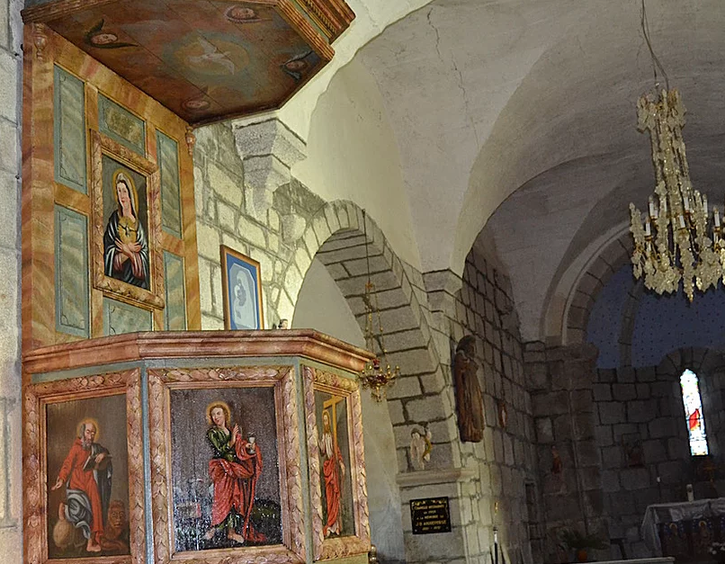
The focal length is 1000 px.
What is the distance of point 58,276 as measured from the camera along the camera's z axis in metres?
3.29

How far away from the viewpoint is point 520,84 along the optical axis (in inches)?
300

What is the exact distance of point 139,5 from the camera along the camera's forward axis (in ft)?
10.8

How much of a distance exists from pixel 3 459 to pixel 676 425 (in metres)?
12.9

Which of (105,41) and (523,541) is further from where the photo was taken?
(523,541)

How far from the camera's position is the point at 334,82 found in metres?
7.00

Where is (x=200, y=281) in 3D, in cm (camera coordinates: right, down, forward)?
(-71, 0, 440)

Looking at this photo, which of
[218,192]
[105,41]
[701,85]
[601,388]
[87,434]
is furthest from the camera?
[601,388]

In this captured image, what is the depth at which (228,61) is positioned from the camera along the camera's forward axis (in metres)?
3.70

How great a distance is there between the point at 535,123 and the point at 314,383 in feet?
19.1

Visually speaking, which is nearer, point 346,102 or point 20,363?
point 20,363

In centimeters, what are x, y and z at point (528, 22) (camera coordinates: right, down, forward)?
(119, -186, 722)

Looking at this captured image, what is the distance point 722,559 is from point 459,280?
523cm

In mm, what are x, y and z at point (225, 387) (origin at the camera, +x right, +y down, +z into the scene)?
(-394, 303, 2877)

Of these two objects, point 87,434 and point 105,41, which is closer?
point 87,434

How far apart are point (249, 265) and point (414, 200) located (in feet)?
11.3

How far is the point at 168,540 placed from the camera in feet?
8.98

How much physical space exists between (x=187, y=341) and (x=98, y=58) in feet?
4.46

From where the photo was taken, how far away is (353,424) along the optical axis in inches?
132

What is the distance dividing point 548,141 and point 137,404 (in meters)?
6.70

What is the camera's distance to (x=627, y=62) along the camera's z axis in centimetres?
811

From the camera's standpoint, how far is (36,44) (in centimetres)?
339

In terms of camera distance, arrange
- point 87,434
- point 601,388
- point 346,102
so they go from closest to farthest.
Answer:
point 87,434 → point 346,102 → point 601,388
